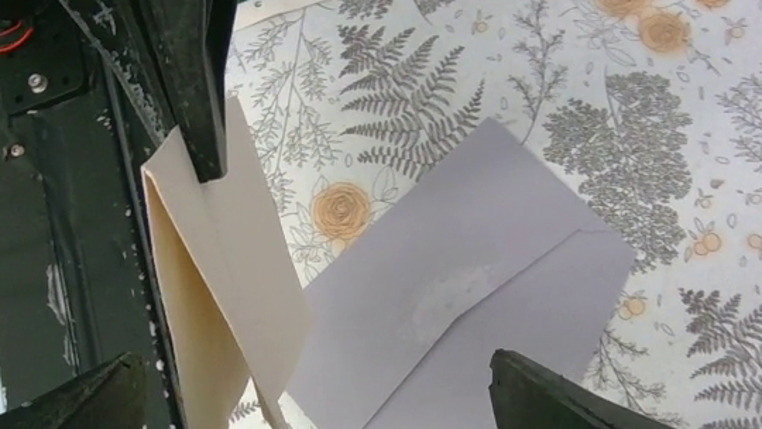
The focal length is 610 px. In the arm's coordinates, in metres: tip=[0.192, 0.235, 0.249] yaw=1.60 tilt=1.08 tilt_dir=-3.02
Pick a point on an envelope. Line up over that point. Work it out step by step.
Envelope: at (487, 270)
Spot straight below the gripper: (391, 393)
Error right in the image ≈ 0.063 m
Error up in the image ≈ 0.076 m
Image right, in the arm's axes = (cos(yaw), sin(yaw)) = (cos(1.60), sin(1.60)) = (-0.029, 1.000)
Image up, in the arm's axes = (-sin(yaw), cos(yaw)) = (-1.000, -0.029)
Move = error right · image right + error up · image up = 0.063 · (-0.029, 1.000) + 0.076 · (-1.000, -0.029) = (-0.078, 0.061) m
Goal = tip + move = (0.192, 0.235) + (-0.078, 0.061) = (0.114, 0.296) m
Distance to move = √((-0.078)² + 0.061²) = 0.099 m
Lined up before moving (within 0.02 m)? 0.099 ≥ 0.02, so no
